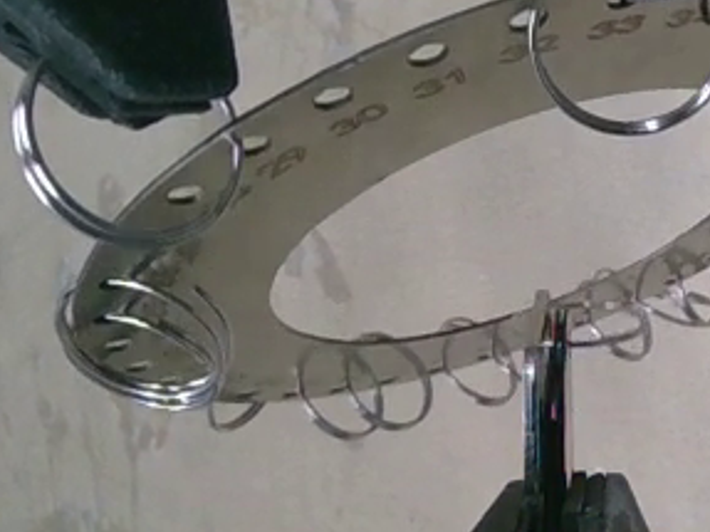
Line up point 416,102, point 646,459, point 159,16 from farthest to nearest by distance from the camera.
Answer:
point 646,459
point 416,102
point 159,16

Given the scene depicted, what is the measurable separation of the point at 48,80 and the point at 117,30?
11 millimetres

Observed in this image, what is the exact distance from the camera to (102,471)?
541 millimetres

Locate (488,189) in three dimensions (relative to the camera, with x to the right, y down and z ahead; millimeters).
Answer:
(45, -26, 359)

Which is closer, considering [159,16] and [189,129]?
[159,16]

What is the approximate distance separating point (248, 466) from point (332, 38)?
0.18m

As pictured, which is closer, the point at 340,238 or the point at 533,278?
the point at 533,278

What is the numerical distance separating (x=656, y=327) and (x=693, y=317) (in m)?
0.01

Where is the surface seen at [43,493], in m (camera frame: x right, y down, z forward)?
(-0.151, 0.115, 0.583)

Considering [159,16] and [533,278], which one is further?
[533,278]

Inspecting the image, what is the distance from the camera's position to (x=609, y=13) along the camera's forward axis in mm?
140

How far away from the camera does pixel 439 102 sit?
0.473ft

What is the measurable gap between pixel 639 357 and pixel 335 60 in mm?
169

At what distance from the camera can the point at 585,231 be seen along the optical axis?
330mm

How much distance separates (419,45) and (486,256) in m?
0.22

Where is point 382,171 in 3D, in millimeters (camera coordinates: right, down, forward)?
(4, -13, 148)

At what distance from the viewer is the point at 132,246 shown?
0.15m

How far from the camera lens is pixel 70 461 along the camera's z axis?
56.1cm

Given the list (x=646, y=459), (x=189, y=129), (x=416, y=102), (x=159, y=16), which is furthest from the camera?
(x=189, y=129)

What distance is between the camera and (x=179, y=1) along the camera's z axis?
0.12 meters

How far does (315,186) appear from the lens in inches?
5.83

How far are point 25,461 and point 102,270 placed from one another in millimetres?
471

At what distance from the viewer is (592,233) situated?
0.33 meters
